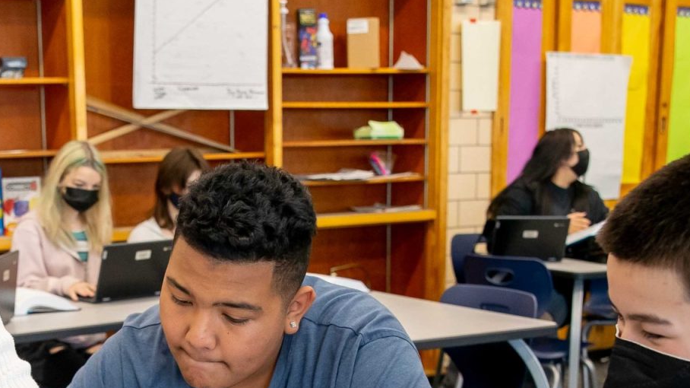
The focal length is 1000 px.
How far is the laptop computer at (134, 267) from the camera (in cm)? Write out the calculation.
Endpoints: (99, 270), (165, 270)
Real size ≈ 21.9 cm
Size in the image = 165 - 99 = 66 px
Depth = focal length × real size / size in the image = 1000 × 21.9 / 66 = 331.8 cm
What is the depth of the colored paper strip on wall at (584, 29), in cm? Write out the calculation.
Endpoints: (587, 0), (585, 53)
Real size ≈ 32.4 cm
Size in the image = √((587 - 585)² + (53 - 0)²) = 53 px
Depth = focal length × real size / size in the image = 1000 × 32.4 / 53 = 611.3 cm
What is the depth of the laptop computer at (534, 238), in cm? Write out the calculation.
Endpoints: (492, 234), (566, 238)
Real size ≈ 31.6 cm
Size in the image = √((566 - 492)² + (238 - 234)²) = 74 px
Depth = focal length × real size / size in the image = 1000 × 31.6 / 74 = 427.0 cm
